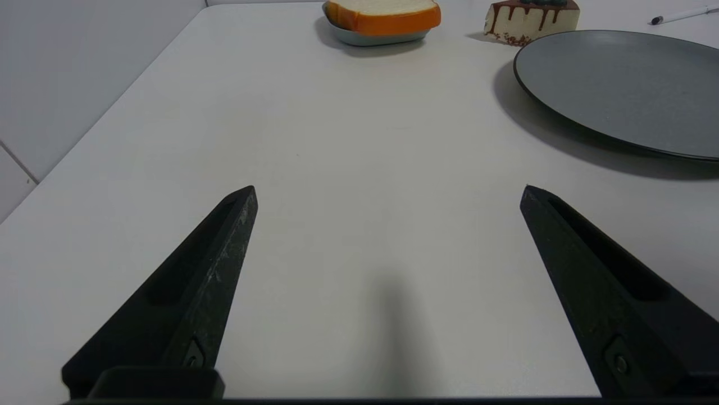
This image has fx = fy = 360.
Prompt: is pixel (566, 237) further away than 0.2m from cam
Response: No

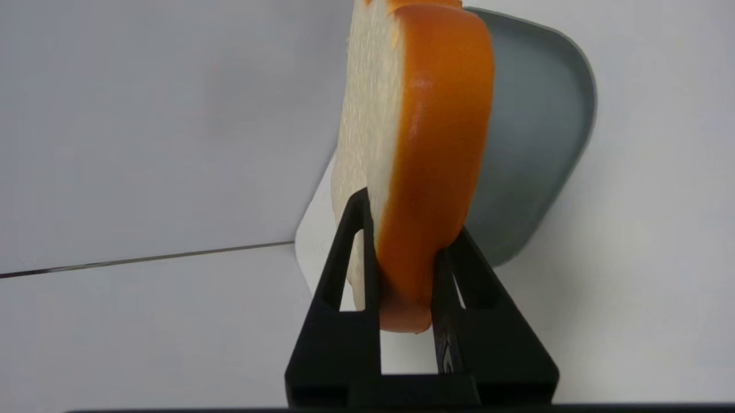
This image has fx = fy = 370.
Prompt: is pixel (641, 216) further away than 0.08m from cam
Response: Yes

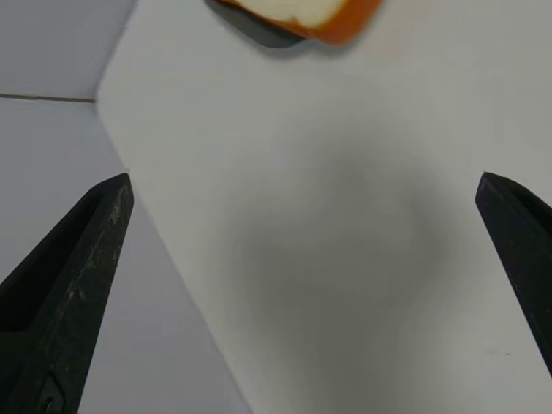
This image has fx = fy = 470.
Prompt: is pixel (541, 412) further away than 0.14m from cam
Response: Yes

